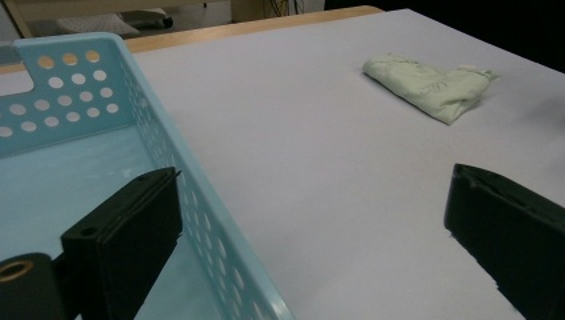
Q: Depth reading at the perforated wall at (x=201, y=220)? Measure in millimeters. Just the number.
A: 139
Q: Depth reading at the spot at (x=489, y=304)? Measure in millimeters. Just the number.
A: 185
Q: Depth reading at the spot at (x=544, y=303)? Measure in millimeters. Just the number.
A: 62
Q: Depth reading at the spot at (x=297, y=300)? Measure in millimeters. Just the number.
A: 176
